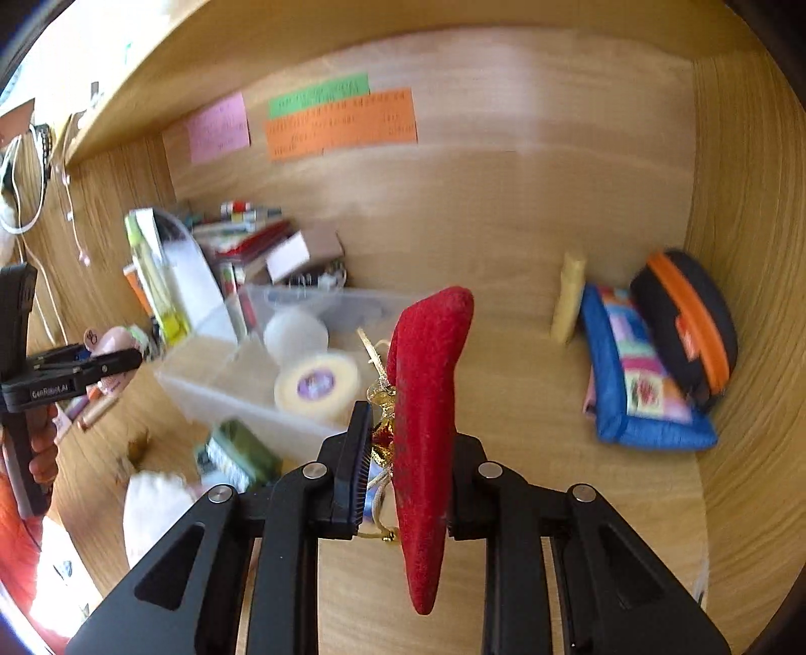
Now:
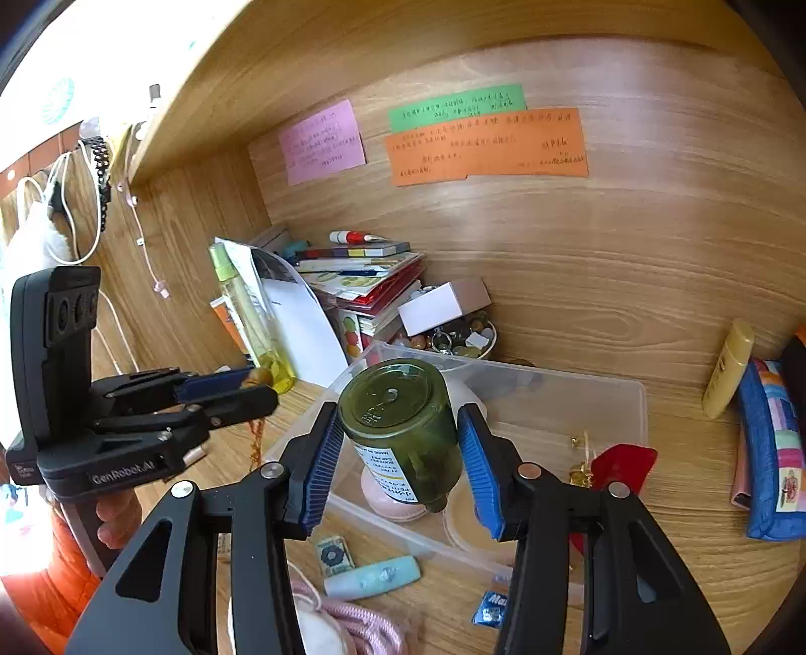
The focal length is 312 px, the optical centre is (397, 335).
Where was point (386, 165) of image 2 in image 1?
[265, 144]
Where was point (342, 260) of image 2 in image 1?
[226, 224]
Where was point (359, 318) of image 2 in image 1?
[233, 268]
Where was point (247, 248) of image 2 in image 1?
[152, 216]
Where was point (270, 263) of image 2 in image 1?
[169, 228]
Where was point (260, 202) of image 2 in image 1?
[168, 181]
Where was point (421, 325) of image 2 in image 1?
[281, 271]
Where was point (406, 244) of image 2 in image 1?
[278, 208]
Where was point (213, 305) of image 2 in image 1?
[125, 272]
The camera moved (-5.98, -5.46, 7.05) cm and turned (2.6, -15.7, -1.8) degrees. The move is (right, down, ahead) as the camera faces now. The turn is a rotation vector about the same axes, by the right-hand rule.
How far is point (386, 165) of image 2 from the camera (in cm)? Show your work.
In image 1: (265, 144)
Lens distortion: too large to triangulate
Estimated depth: about 31.5 cm
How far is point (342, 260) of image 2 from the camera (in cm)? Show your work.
In image 1: (226, 224)
Lens distortion: too large to triangulate
Estimated depth: about 34.1 cm
